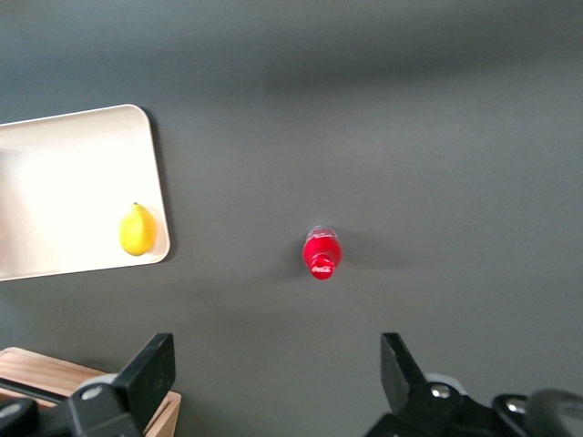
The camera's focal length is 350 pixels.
**Question:** To set a cup at the far left of the pair in the image, next to which object should it go, the yellow lemon @ (138, 225) or the bottle @ (322, 250)?
**Answer:** the yellow lemon

**Question:** Which way, left or right in the image, would the yellow lemon @ (138, 225) be shoved if the bottle @ (322, 250) were pushed straight into it?
**Answer:** left

**Question:** Does dragging the tray @ (76, 170) rightward take it away from the middle of the image?
**Answer:** no

**Question:** Say the tray @ (76, 170) is blown leftward. Does it drift toward the middle or the edge of the image?
**Answer:** the edge

